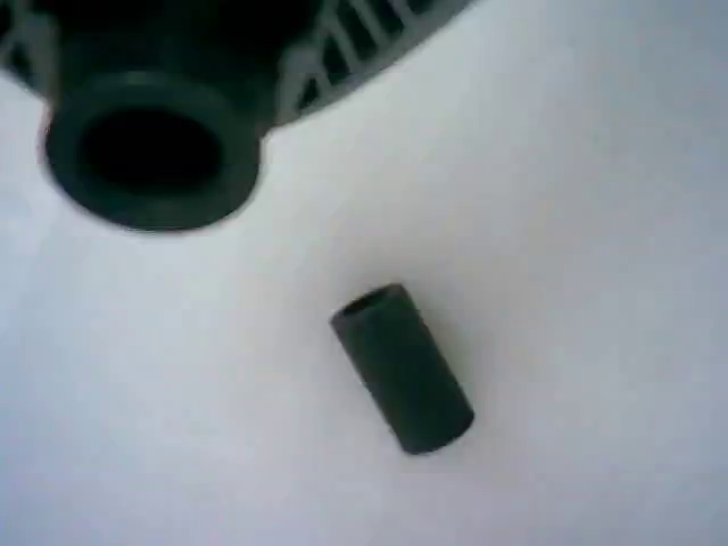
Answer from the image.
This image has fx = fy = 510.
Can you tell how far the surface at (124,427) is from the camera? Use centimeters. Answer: 23.0
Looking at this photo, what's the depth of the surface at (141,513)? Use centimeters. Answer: 22.1
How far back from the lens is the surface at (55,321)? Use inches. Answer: 9.4
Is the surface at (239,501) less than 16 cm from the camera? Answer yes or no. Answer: no
